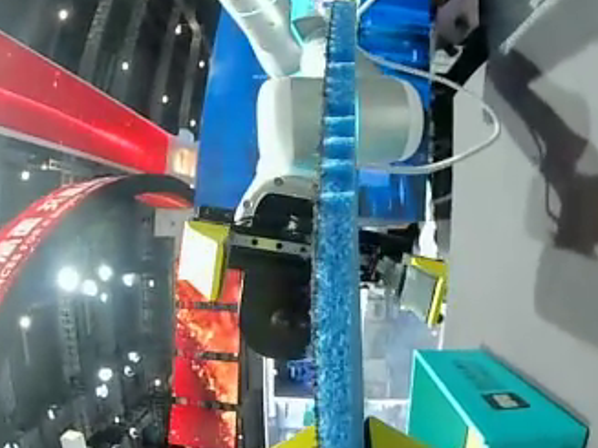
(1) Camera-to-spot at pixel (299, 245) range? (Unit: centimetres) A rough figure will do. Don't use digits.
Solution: Twenty-three centimetres.
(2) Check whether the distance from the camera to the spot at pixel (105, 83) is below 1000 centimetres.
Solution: Yes.
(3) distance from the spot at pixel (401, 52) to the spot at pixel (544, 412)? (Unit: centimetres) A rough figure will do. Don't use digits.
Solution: Two hundred fifty-five centimetres.
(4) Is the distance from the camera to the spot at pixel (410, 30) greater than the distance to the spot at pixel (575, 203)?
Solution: Yes.
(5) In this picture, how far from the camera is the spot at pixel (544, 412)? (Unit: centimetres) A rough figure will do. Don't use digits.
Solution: Thirty-seven centimetres.
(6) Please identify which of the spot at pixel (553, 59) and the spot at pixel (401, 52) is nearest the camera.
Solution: The spot at pixel (553, 59).
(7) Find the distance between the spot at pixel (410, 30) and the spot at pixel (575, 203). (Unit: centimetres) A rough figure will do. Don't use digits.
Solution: Two hundred forty-nine centimetres.
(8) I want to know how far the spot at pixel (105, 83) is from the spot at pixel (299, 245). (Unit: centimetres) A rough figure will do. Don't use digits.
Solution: Six hundred fifty centimetres.
